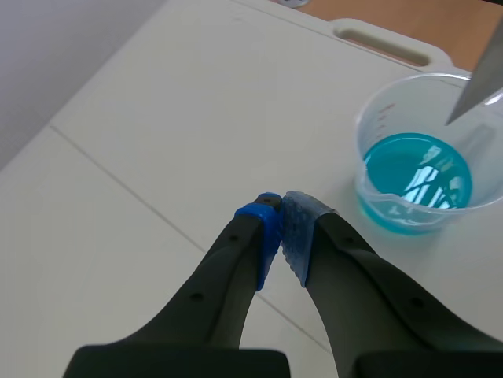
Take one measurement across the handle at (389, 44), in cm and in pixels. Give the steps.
True span: about 13.1 cm
Edge pixels: (330, 24), (451, 65)
Apparent span = sqrt((451 - 330)^2 + (65 - 24)^2) = 128 px
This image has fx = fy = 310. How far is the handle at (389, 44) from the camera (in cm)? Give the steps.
Depth = focal length * true span / apparent span = 310 * 13.1 / 128 = 31.7 cm
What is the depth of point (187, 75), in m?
0.34
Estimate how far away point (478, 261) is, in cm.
21.9
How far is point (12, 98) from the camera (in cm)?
42.5
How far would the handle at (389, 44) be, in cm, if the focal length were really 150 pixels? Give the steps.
Depth = focal length * true span / apparent span = 150 * 13.1 / 128 = 15.4 cm
